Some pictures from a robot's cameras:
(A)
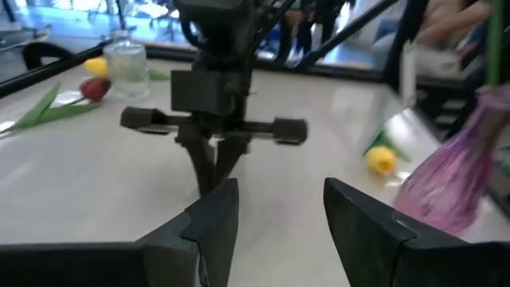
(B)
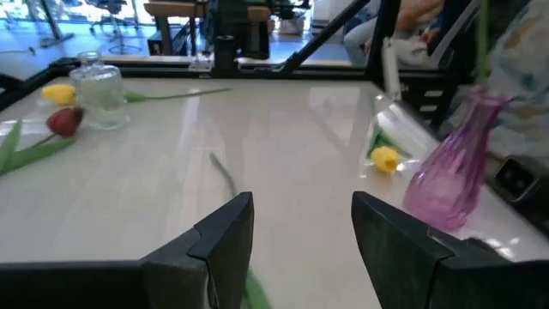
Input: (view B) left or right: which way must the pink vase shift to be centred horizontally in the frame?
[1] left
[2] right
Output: [1]
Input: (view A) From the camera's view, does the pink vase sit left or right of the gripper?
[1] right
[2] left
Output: [1]
